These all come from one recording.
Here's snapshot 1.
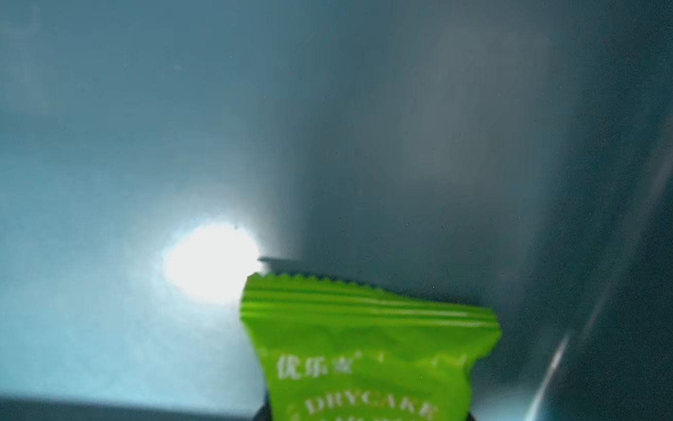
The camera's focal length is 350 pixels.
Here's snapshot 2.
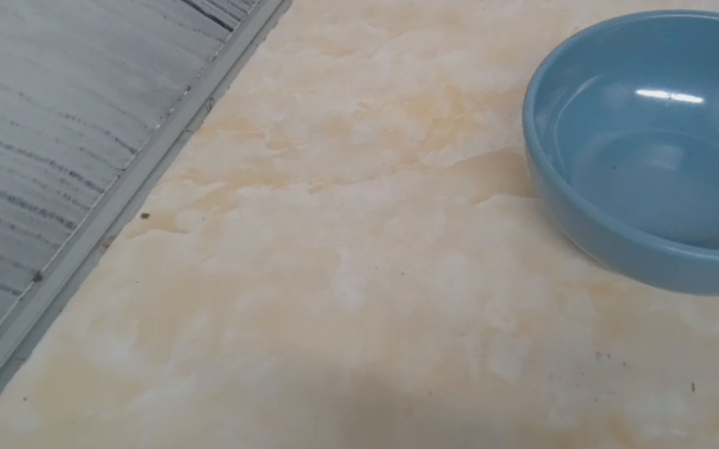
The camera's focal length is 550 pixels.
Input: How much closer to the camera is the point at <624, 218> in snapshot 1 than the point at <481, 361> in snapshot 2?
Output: 11 cm.
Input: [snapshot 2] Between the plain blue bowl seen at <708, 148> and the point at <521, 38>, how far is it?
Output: 11 cm.
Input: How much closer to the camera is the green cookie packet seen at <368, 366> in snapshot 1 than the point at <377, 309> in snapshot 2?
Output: 12 cm.
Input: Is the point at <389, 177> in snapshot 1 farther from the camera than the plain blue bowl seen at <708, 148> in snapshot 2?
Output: No.
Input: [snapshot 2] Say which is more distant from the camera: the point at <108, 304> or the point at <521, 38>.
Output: The point at <521, 38>.
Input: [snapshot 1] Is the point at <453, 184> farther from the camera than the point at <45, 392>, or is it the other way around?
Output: The point at <45, 392>.
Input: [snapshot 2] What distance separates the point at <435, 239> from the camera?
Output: 21 cm.
